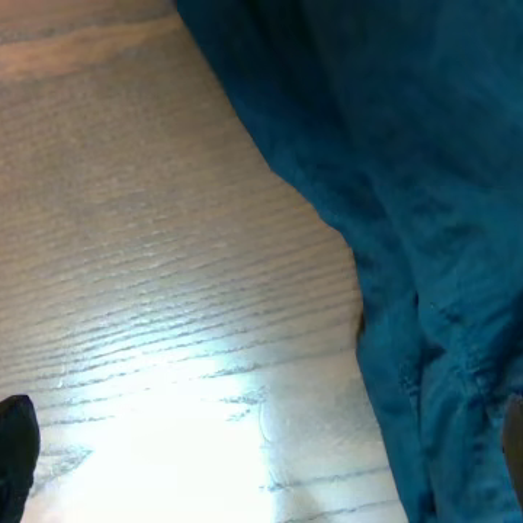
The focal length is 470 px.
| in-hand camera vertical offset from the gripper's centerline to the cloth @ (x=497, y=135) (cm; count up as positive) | 3 |
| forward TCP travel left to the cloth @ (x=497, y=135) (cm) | 14 |
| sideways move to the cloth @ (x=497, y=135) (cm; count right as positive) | 10 |
